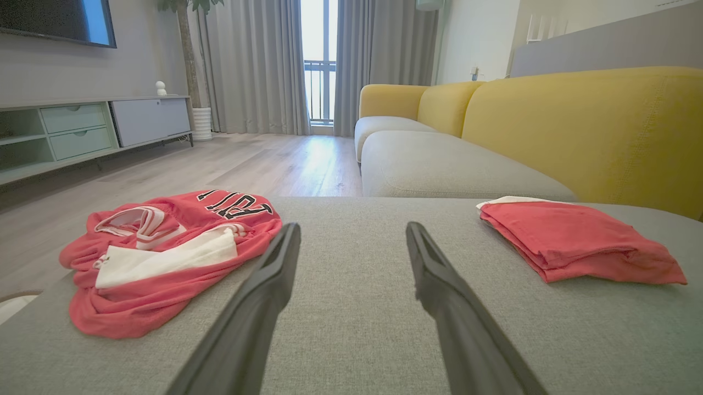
Camera-to-pixel (311, 134) range? [meters] Roughly is fine. Leave out the unit.
3.8
Is pixel (241, 132) farther from the camera than pixel (612, 352), or is it the other way around?
pixel (241, 132)
Would pixel (65, 129) be more than 0.9 m from the camera in this shot?
yes
Can you tell how far pixel (88, 180) is from the camera? [meters] Roughly is fine. Leave out the unit.
1.7
